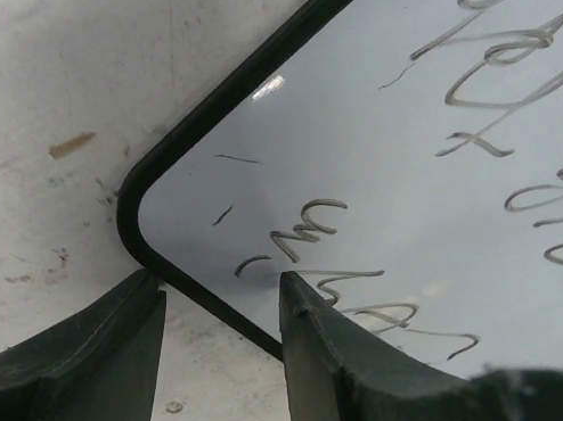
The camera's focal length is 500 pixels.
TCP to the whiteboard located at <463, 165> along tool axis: 28 millimeters
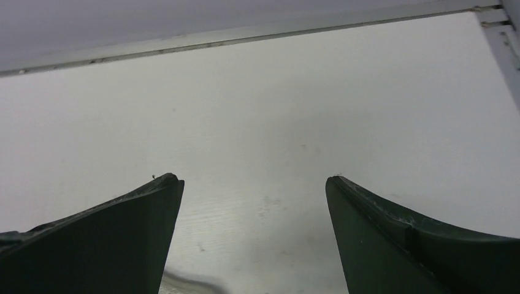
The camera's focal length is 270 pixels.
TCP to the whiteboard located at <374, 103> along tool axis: 181 millimeters
